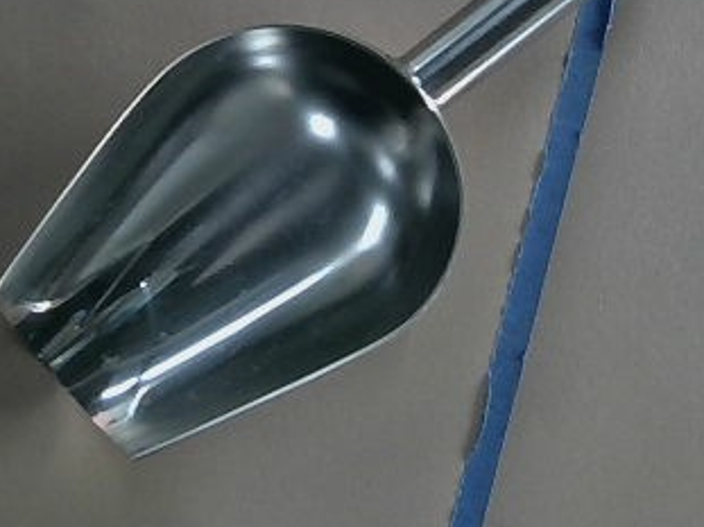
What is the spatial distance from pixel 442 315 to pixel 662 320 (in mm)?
68

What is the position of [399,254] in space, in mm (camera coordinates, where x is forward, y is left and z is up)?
(301, -13, 3)

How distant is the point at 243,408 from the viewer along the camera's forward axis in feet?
1.026

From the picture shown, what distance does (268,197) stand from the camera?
299mm

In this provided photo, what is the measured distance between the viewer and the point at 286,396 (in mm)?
340

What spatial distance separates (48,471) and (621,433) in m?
0.185

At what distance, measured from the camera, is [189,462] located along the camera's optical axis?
1.124 ft

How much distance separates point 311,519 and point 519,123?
14.4cm

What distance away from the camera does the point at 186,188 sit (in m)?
0.297

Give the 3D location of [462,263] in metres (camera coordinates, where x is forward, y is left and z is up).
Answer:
(0.336, -0.034, 0.000)

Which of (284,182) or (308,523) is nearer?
(284,182)

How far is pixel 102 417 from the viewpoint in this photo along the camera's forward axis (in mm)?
320

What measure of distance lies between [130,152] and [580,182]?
139 millimetres

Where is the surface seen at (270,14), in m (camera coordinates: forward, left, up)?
(0.319, 0.025, 0.077)

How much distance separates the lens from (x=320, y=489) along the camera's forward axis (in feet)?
1.137

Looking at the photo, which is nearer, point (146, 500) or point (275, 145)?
point (275, 145)

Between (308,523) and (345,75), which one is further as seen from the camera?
(308,523)

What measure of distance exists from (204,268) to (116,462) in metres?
0.081

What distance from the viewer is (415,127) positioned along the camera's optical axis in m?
0.285

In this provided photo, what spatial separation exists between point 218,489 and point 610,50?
18.6cm

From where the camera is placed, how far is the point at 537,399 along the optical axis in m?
0.345
